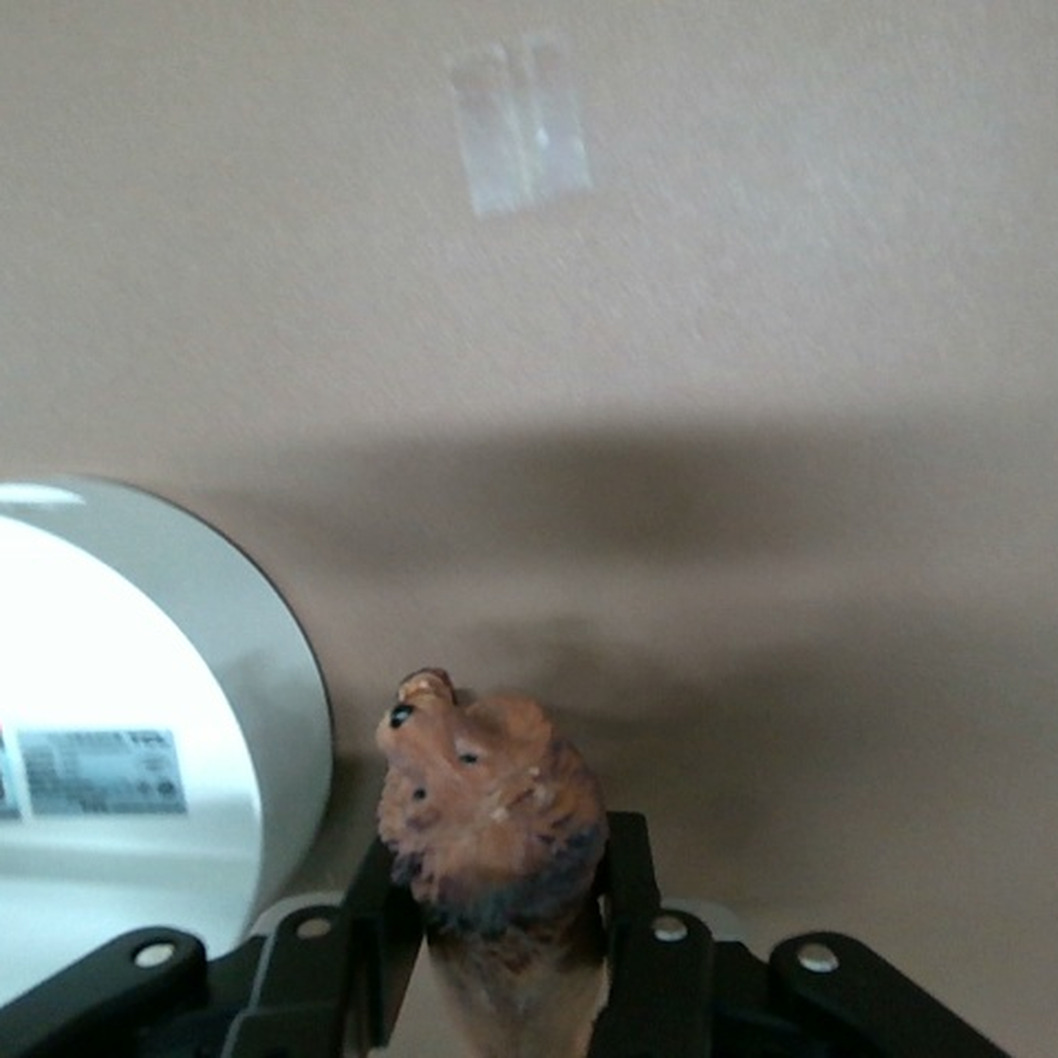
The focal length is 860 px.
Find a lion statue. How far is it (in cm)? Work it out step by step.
Location: (490, 827)
Edge pixels: (393, 862), (600, 862)
Size in the image = 600 − 393 = 207 px
Actual size ≈ 3.1 cm
Depth = focal length × actual size ÷ size in the image = 860 × 3.1 ÷ 207 = 12.9 cm
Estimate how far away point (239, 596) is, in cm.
18.0
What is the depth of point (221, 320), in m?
0.18
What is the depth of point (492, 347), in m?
0.18
